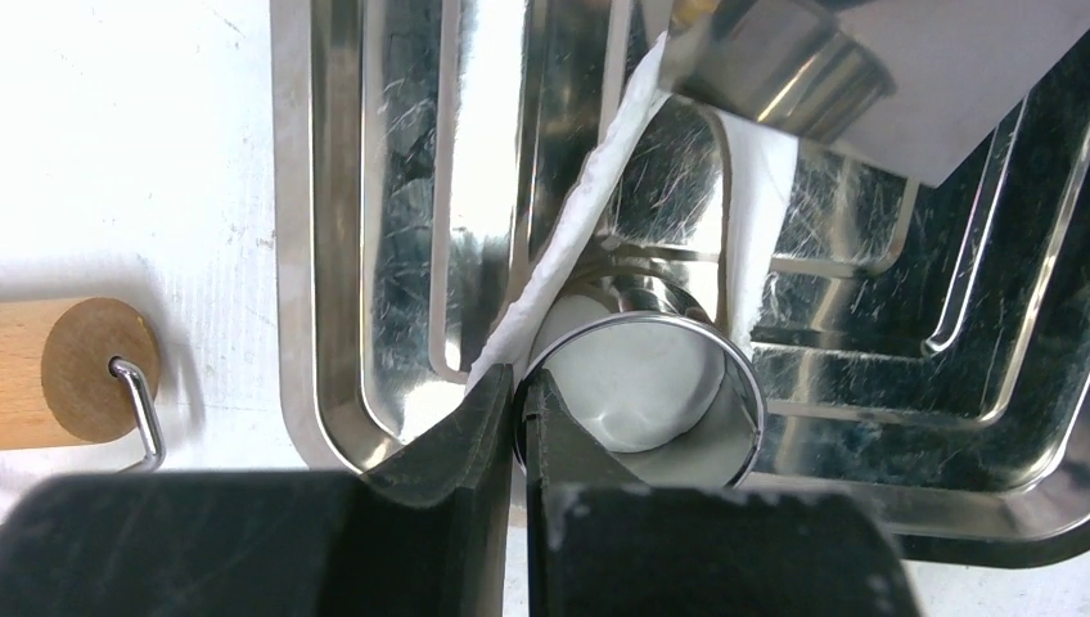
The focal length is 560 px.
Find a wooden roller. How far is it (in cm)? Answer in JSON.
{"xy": [66, 404], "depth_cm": 13.8}
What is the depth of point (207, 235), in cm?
16.2
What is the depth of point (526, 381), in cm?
13.6
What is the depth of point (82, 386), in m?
0.142
